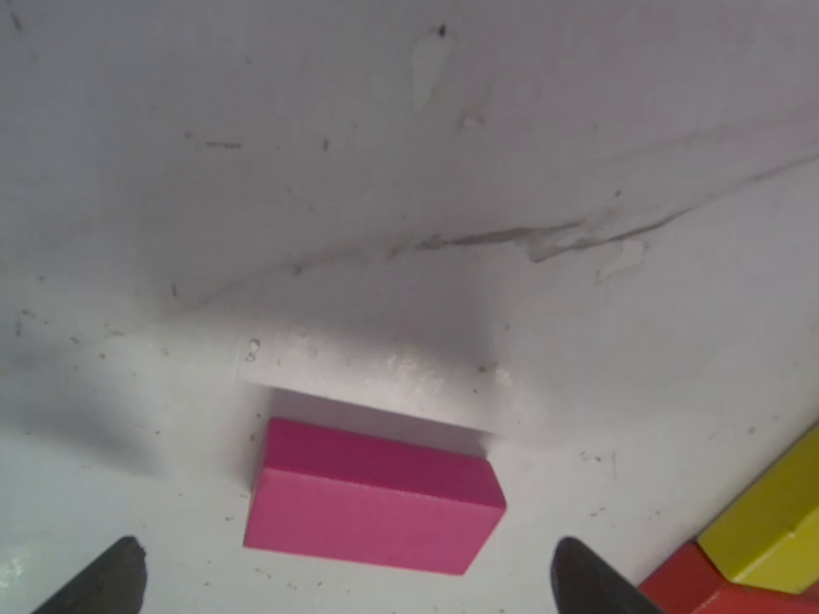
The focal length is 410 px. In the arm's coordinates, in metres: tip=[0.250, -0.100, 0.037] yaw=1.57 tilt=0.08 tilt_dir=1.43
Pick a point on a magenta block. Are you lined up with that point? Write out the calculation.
Magenta block: at (368, 507)
Where the gripper would land: (352, 535)
Error right in the picture ≈ 0.003 m
Error up in the picture ≈ 0.009 m
Picture right, in the arm's axes = (cos(yaw), sin(yaw)) = (cos(1.57), sin(1.57)) = (0.001, 1.000)
Picture up, in the arm's axes = (-sin(yaw), cos(yaw)) = (-1.000, 0.001)
Move = error right × picture right + error up × picture up = 0.003 × (0.001, 1.000) + 0.009 × (-1.000, 0.001) = (-0.009, 0.003) m
New position = tip + move = (0.250, -0.100) + (-0.009, 0.003) = (0.241, -0.097) m
Length of the move = √((-0.009)² + 0.003²) = 0.009 m
Lined up (within 0.02 m)? 0.009 < 0.02, so yes
